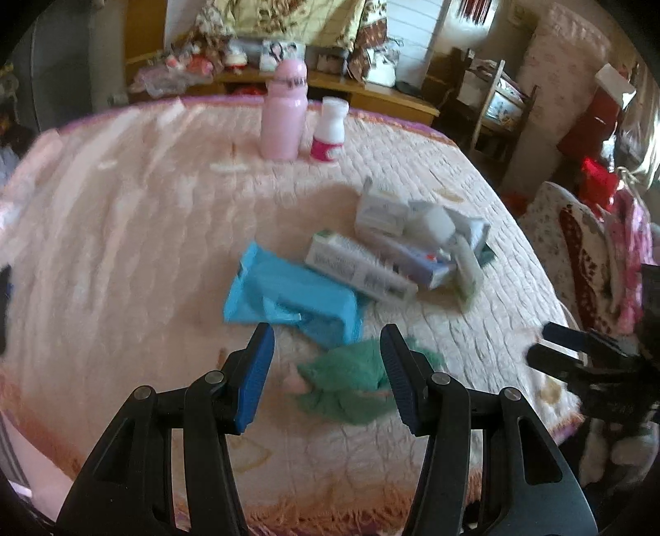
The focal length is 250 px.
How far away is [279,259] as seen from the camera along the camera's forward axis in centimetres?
23.7

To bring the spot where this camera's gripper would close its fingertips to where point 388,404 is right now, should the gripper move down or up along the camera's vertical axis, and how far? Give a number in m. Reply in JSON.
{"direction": "down", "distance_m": 0.052}

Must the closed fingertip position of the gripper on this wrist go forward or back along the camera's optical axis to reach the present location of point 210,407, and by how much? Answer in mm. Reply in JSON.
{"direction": "back", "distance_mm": 69}

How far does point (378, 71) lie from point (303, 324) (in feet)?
5.522

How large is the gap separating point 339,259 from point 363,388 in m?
0.112

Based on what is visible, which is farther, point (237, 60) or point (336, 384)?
point (237, 60)

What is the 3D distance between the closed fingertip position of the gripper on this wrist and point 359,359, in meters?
0.047

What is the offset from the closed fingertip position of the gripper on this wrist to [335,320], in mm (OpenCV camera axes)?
(8, 6, 72)

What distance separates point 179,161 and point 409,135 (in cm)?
55.3

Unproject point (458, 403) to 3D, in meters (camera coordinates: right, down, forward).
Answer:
(0.040, 0.041, 0.062)

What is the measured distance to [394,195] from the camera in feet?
0.826

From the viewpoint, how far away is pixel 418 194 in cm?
39.5

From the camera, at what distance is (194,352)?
0.183 metres

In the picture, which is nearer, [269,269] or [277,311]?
[277,311]

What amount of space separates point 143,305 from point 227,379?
0.601ft

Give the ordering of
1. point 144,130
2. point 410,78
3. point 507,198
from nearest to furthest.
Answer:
point 144,130 → point 507,198 → point 410,78

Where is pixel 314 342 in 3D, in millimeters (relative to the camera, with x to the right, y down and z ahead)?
(-10, 62, 212)

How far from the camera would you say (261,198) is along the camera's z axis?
1.026ft

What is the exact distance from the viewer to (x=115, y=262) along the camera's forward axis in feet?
0.694

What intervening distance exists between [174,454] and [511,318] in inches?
15.57

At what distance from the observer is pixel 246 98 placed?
1.904 feet

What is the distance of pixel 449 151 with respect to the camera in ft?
1.955

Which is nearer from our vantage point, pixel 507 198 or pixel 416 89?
pixel 507 198

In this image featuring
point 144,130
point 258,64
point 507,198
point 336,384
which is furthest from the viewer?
point 507,198

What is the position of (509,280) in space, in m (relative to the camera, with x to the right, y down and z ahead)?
(0.279, 0.017, 0.315)

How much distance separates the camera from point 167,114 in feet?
1.441

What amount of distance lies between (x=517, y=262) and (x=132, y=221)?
0.584m
